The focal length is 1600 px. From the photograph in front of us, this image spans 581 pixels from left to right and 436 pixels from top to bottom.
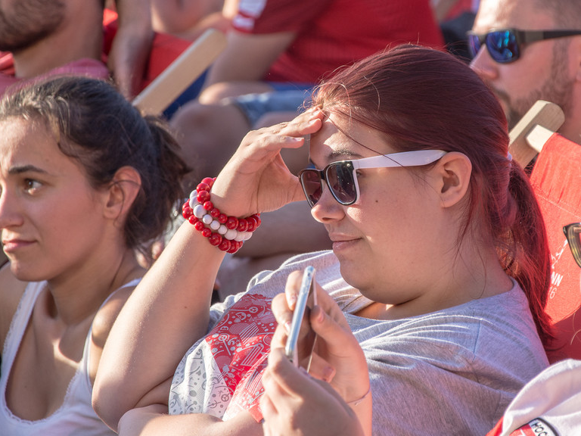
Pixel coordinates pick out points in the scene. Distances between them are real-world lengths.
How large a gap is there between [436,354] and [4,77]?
510 cm

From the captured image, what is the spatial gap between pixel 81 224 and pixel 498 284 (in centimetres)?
170

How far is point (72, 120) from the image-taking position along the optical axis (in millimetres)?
5008

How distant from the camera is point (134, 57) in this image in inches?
320

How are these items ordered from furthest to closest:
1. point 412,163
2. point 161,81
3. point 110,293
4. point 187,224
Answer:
point 161,81
point 110,293
point 187,224
point 412,163

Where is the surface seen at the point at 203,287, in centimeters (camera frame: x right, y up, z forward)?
(-22, -18, 409)

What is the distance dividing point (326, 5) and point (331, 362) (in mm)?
6480

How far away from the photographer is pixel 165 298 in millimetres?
4023

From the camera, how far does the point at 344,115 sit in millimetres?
3623

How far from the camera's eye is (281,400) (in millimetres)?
2276

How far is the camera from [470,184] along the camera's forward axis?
12.1 ft

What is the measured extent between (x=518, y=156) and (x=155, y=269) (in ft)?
5.85

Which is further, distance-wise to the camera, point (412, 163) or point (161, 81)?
point (161, 81)

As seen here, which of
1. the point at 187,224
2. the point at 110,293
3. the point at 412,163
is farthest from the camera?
the point at 110,293

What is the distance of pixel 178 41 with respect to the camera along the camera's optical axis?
8.57 meters

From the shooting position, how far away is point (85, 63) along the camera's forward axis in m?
7.82

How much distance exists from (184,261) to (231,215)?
17cm

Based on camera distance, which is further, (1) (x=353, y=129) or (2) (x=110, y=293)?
(2) (x=110, y=293)

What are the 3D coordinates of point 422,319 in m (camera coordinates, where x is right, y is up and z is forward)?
(0.29, -0.22, 3.53)

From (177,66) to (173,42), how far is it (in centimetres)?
138

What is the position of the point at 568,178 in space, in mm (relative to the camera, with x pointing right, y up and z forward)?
(851, 122, 4881)

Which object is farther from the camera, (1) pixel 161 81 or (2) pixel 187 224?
(1) pixel 161 81

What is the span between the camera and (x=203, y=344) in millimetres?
3843
